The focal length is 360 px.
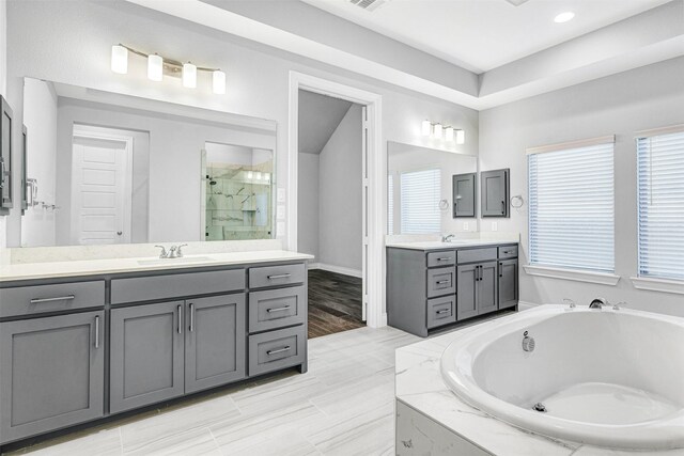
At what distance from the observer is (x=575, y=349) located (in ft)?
7.45

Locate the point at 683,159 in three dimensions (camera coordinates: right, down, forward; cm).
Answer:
(292, -59, 308)

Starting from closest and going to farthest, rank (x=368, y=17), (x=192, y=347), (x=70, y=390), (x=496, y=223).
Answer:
(x=70, y=390) → (x=192, y=347) → (x=368, y=17) → (x=496, y=223)

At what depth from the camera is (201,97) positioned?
2.65m

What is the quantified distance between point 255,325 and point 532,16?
329 cm

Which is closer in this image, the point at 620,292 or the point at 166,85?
the point at 166,85

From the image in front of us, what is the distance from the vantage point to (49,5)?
215cm

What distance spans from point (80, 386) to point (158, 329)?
0.42 m

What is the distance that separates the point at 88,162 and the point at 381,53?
252 centimetres

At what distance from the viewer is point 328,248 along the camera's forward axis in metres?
7.43

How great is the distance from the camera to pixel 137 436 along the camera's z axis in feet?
6.09

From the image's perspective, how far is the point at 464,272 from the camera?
12.2 ft

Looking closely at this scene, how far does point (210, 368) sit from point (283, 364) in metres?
0.51

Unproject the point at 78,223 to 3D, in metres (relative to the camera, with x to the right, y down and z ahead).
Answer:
(-1.65, -0.03, 2.26)

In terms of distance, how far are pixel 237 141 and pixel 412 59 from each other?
1949mm

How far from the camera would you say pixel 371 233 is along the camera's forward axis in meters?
3.73

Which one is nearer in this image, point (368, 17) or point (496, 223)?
point (368, 17)

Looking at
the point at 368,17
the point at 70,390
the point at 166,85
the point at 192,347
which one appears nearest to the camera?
the point at 70,390

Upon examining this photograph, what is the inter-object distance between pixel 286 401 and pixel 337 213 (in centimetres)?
511

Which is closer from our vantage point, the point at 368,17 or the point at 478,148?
the point at 368,17

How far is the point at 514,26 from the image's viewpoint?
124 inches

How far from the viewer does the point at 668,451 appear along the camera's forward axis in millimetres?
932

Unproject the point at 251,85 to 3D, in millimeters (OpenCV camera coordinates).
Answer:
(-718, -1131, 2867)
